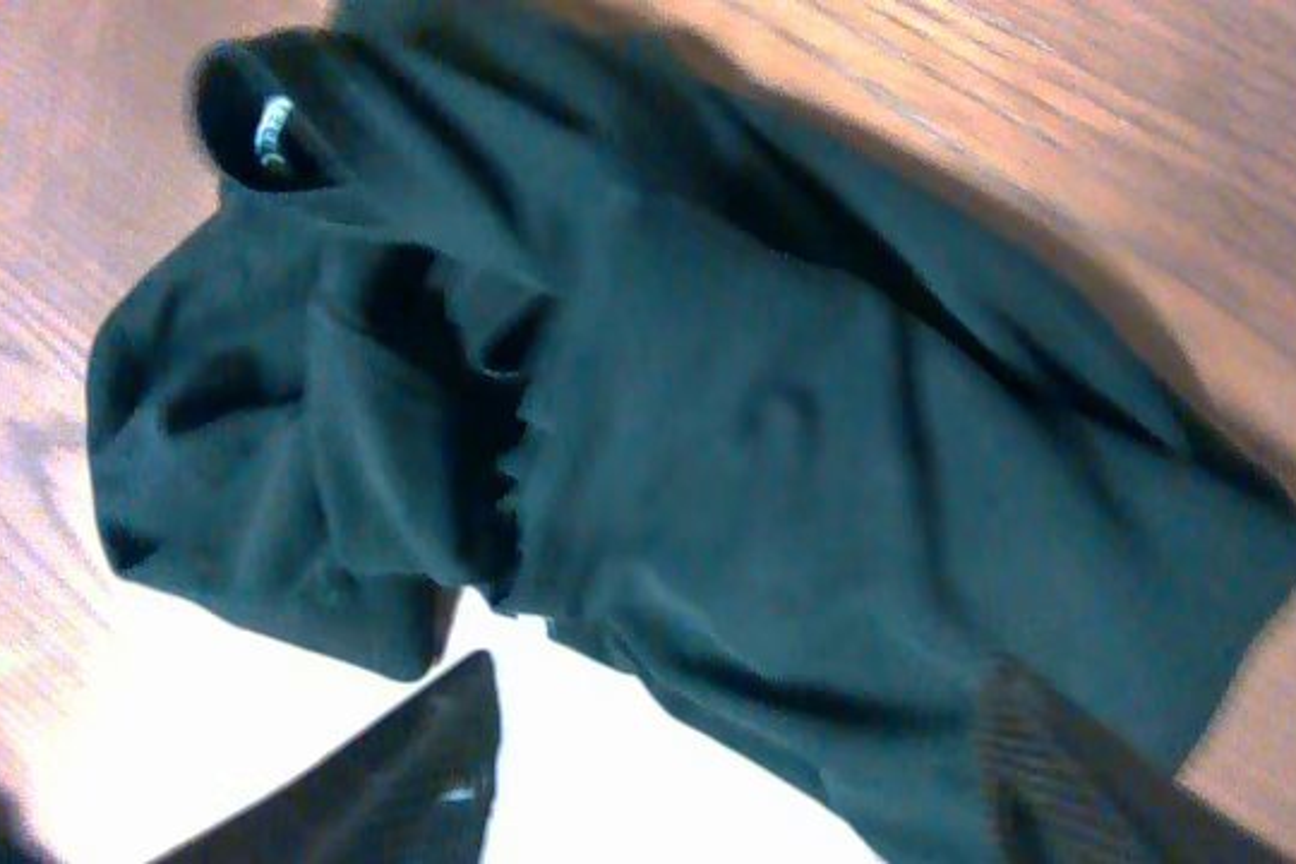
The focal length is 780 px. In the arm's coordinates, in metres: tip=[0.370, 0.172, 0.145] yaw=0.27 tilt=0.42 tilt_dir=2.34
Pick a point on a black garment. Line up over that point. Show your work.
Black garment: at (831, 476)
Going straight down, the gripper lands at: (839, 524)
Offset right in the image ≈ -0.003 m
Offset up in the image ≈ 0.013 m
Image right, in the arm's axes = (cos(yaw), sin(yaw)) = (cos(0.27), sin(0.27)) = (0.964, 0.267)
Image up, in the arm's axes = (-sin(yaw), cos(yaw)) = (-0.267, 0.964)
Move = offset right * image right + offset up * image up = -0.003 * (0.964, 0.267) + 0.013 * (-0.267, 0.964) = (-0.006, 0.012) m
Target = tip + move = (0.370, 0.172) + (-0.006, 0.012) = (0.364, 0.184) m
Distance to move = sqrt((-0.006)^2 + 0.012^2) = 0.013 m
Lined up already (within 0.02 m)? 0.013 < 0.02, so yes
